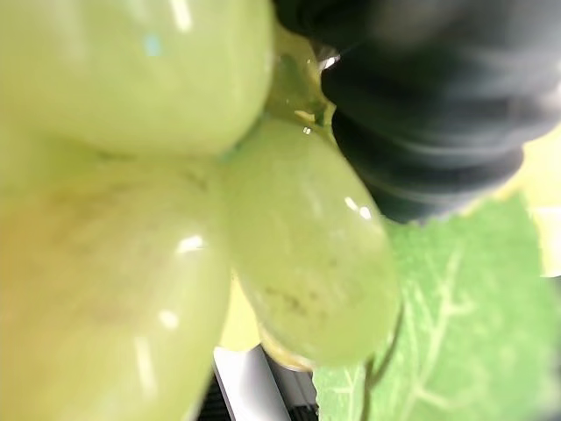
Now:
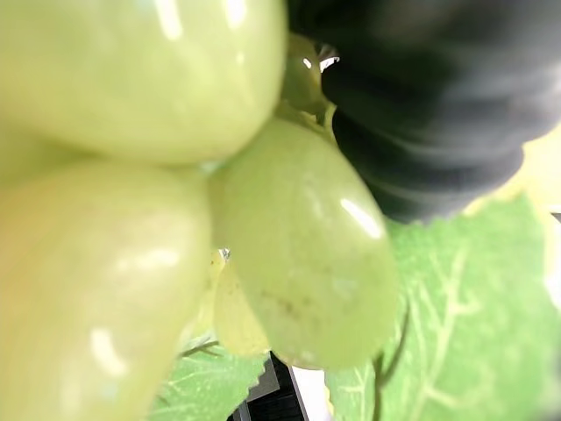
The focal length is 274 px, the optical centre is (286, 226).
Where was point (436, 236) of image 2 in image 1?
moved
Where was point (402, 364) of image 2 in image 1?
moved
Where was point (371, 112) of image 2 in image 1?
on the gripper
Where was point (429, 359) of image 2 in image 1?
moved
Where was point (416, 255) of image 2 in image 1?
moved
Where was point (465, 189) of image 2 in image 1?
moved
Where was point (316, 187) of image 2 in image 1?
moved
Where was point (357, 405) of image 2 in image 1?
moved
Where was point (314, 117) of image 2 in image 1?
moved
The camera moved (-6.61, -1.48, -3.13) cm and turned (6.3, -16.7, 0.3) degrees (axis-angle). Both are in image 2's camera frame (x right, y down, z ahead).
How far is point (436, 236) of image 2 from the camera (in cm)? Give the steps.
In image 1: it moved, so can't triangulate
Depth by eye: about 7.5 cm
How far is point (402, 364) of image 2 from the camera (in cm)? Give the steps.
In image 1: it moved, so can't triangulate
Depth by eye: about 7.1 cm
